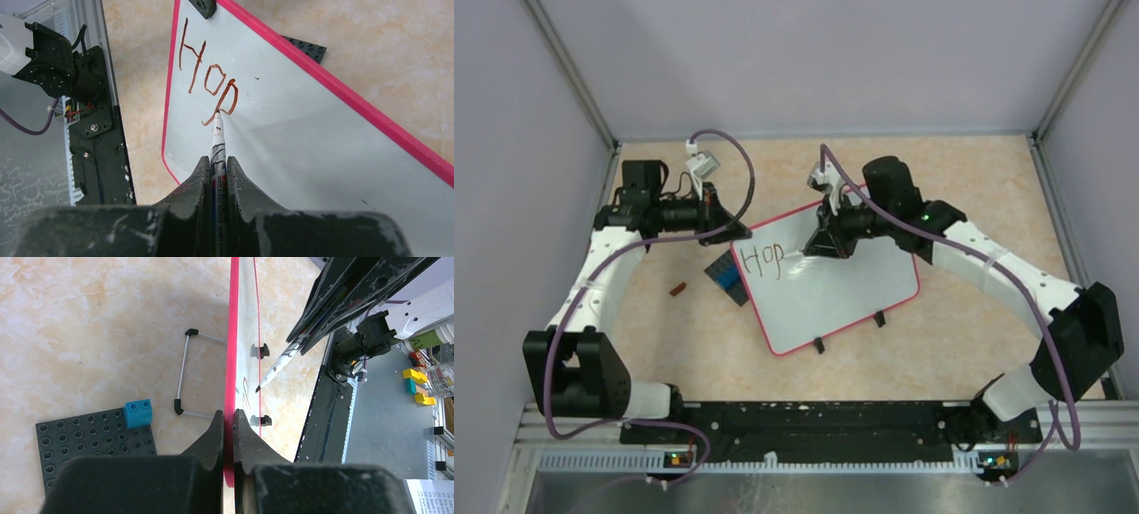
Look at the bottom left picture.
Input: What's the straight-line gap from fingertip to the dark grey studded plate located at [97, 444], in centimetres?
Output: 22.8
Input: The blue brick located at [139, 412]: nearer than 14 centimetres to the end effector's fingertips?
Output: No
